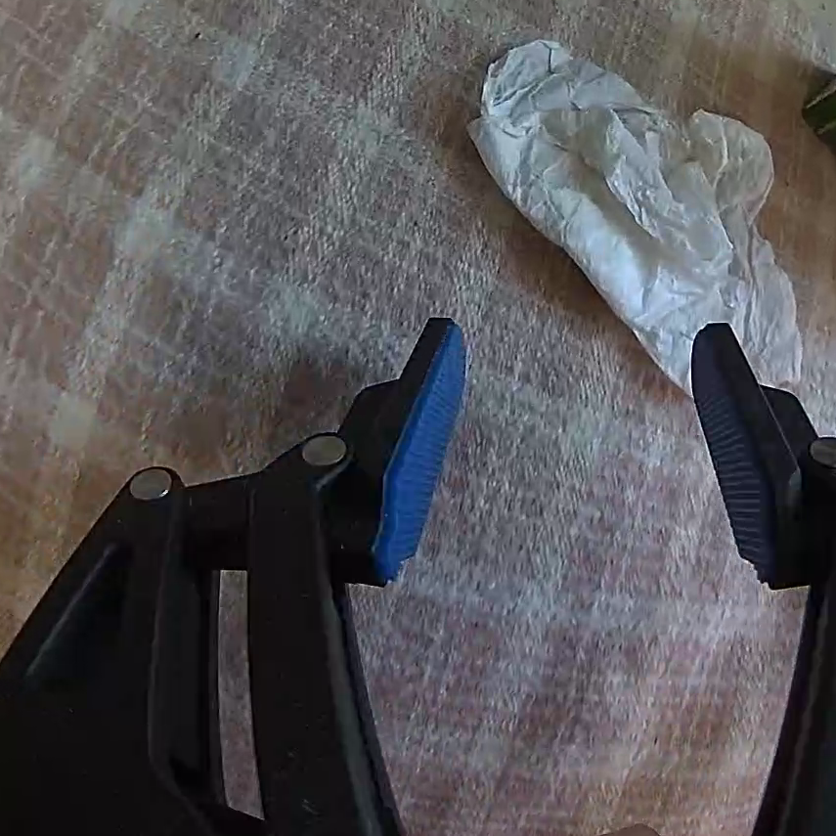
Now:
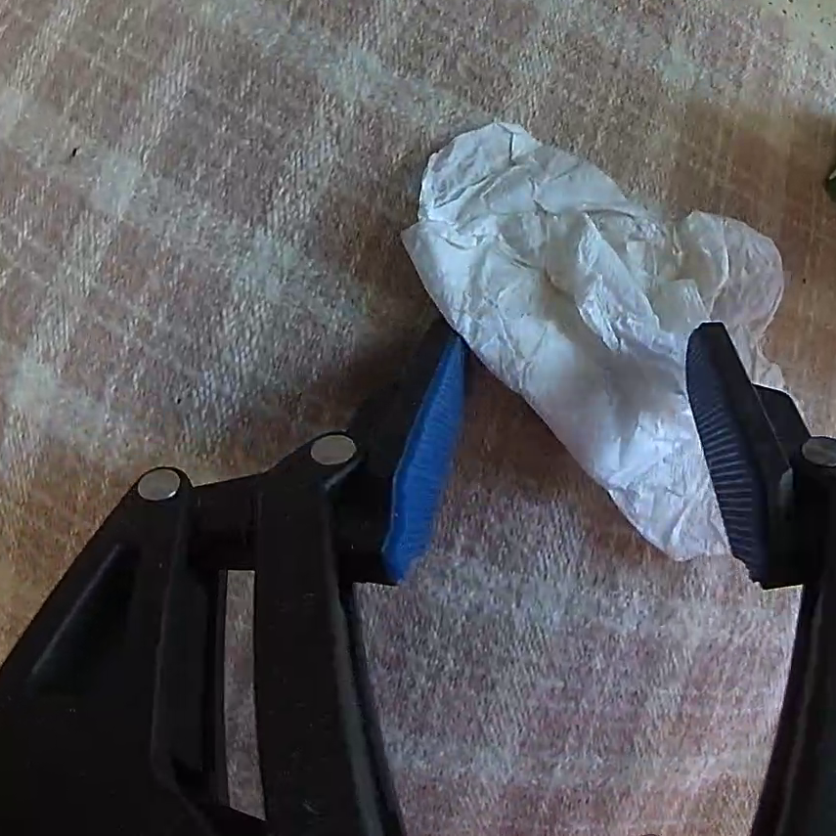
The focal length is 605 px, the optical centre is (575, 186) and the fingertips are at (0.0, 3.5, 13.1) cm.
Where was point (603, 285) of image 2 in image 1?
[626, 164]
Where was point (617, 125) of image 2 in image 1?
[638, 48]
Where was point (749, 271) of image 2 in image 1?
[744, 158]
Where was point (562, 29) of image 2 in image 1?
out of view
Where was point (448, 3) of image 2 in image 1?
out of view
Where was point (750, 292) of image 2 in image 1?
[746, 176]
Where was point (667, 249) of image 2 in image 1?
[677, 139]
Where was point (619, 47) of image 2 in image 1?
out of view
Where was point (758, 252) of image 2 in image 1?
[751, 143]
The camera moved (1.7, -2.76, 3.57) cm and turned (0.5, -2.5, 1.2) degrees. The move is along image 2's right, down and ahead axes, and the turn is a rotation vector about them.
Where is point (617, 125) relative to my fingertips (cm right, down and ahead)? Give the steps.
Same point in image 1: (638, 48)
Lens distortion: small
Without the rotation = (638, 48) rotated by (-0.5, 2.5, -1.2) degrees = (662, 51)
Parallax in y = 51 − 125 = -74 px
Pixels from centre = 51 − 186 = -135 px
Depth = (focal length × move down − pixels from centre × move ahead) ÷ parallax = (605 × (-2.76) − (-135) × 3.57) ÷ (-74) = (-1669.8 − (-481.95)) ÷ (-74) = -1187.85 ÷ (-74) = 16.1 cm
Right of the camera = (x − centre x) × depth ÷ focal length = (617 − 575) × 16.1 ÷ 605 = 1.1 cm
Down from the camera = (y − centre y) × depth ÷ focal length = (125 − 186) × 16.1 ÷ 605 = -1.6 cm
From the fingertips = (right, down, depth) − fingertips = (1.1, -1.6, 16.1) − (0.0, 3.5, 13.1) = (1.1, -5.1, 3.0) cm
Is that point where the fingertips would close? no
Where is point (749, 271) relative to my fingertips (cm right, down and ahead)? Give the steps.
Same point in image 1: (744, 158)
Lens distortion: small
Without the rotation = (744, 158) rotated by (-0.5, 2.5, -1.2) degrees = (772, 159)
Parallax in y = 159 − 271 = -112 px
Pixels from centre = 159 − 186 = -27 px
Depth = (focal length × move down − pixels from centre × move ahead) ÷ parallax = (605 × (-2.76) − (-27) × 3.57) ÷ (-112) = (-1669.8 − (-96.39)) ÷ (-112) = -1573.41 ÷ (-112) = 14.0 cm
Right of the camera ≈ 4.2 cm
Down from the camera ≈ 2.0 cm
From the fingertips = (right, down, depth) − fingertips = (4.2, 2.0, 14.0) − (0.0, 3.5, 13.1) = (4.2, -1.5, 0.9) cm
Is that point where the fingertips would close? maybe
